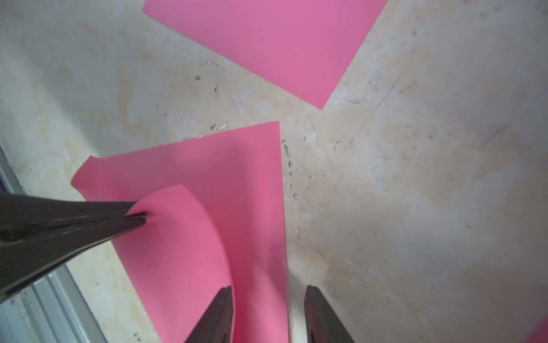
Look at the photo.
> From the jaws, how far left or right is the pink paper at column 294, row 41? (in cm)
right: 1.3
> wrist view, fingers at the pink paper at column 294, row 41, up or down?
up
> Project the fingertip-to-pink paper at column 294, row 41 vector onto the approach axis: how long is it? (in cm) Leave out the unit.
7.7
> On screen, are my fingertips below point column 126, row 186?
yes
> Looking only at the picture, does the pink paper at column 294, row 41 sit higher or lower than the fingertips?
higher
